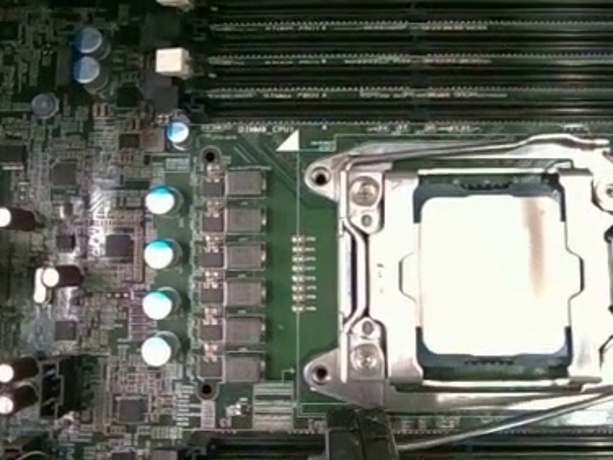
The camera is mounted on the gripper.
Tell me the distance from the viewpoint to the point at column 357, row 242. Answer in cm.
Estimated at 18 centimetres.
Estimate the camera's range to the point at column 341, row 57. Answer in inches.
Roughly 7 inches from the viewpoint.
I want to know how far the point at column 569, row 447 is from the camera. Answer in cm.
18 centimetres from the camera.
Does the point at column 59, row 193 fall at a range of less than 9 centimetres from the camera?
No.
